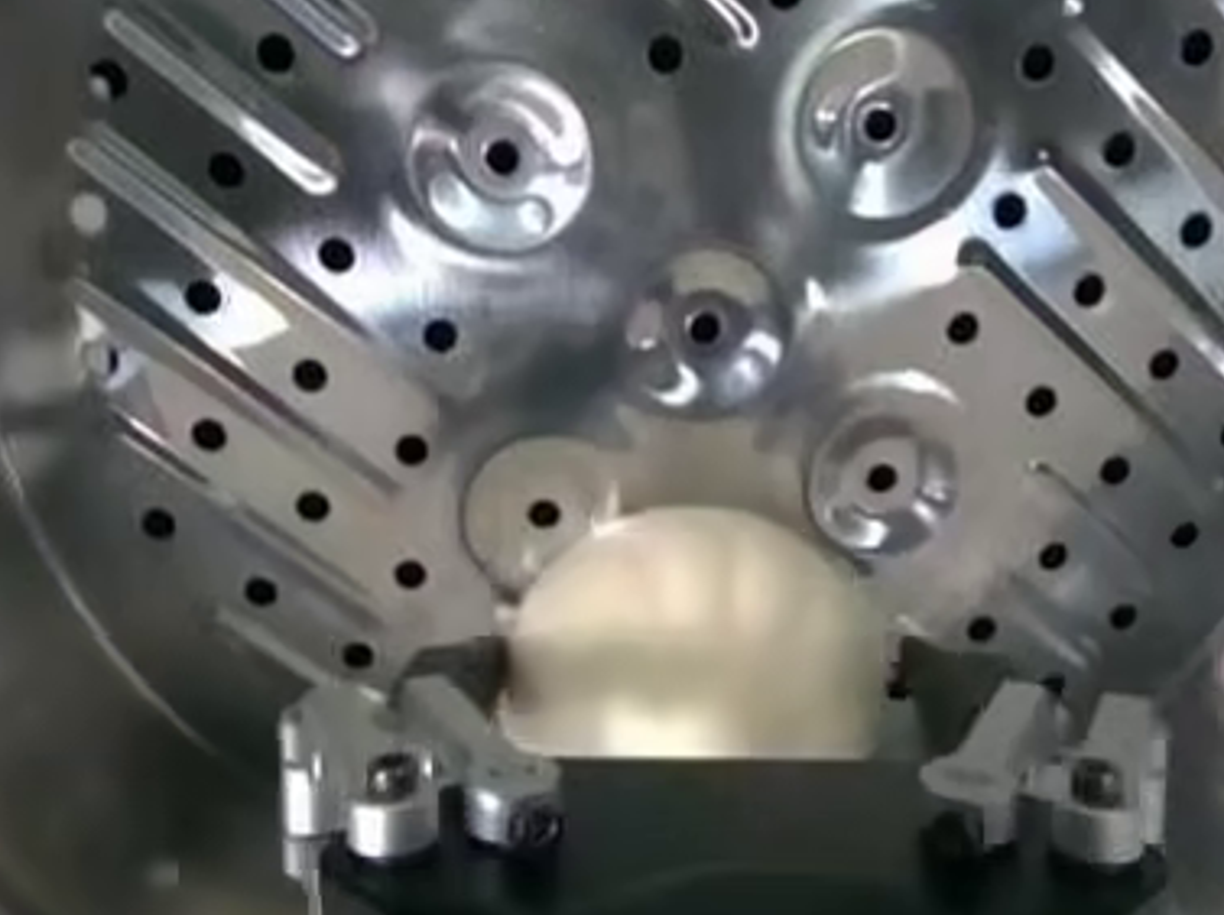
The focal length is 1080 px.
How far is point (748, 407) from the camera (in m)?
0.221
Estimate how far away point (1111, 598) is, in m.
0.239
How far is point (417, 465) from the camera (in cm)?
22.0
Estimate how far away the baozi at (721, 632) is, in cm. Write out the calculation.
True size ~ 8.4 cm
Edges: (508, 632), (891, 632)
Apparent size = 891 - 508 = 383 px
Depth = focal length * true size / apparent size = 1080 * 8.4 / 383 = 23.7 cm
